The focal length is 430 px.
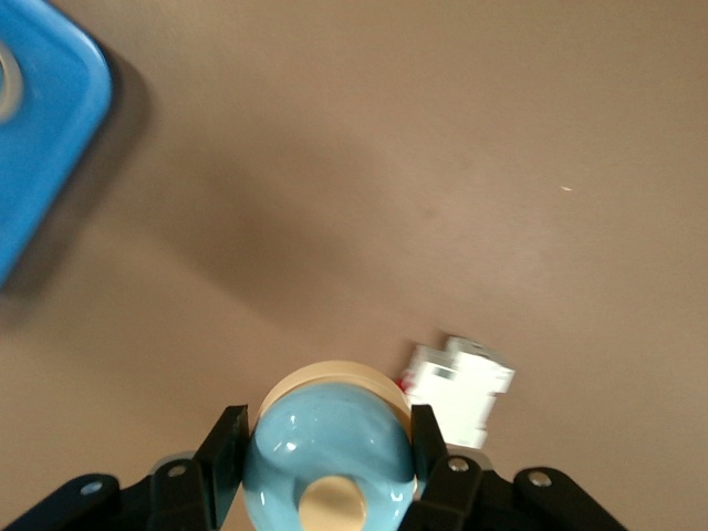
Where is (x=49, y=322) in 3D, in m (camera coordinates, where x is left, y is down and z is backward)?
(0.262, 0.047, -0.361)

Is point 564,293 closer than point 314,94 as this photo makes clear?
No

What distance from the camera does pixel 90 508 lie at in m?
0.097

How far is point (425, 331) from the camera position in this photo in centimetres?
35.8

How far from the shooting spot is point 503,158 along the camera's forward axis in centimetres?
32.8

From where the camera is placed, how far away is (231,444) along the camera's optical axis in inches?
5.30

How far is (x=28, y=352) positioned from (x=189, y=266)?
167 mm

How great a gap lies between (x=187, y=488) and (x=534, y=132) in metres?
0.322

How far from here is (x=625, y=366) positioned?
361mm

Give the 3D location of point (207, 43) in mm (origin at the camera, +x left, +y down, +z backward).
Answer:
(110, -165, -314)

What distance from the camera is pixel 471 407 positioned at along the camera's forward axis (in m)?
0.334

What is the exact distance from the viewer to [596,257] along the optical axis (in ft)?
1.123

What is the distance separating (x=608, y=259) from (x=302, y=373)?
0.292 m

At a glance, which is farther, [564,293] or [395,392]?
[564,293]

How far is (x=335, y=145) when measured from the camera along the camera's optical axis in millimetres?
328

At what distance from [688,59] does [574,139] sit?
0.313 ft

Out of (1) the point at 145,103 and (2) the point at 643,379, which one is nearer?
(1) the point at 145,103

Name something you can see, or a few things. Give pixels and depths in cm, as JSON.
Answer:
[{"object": "bell", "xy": [326, 454], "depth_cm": 13.0}]
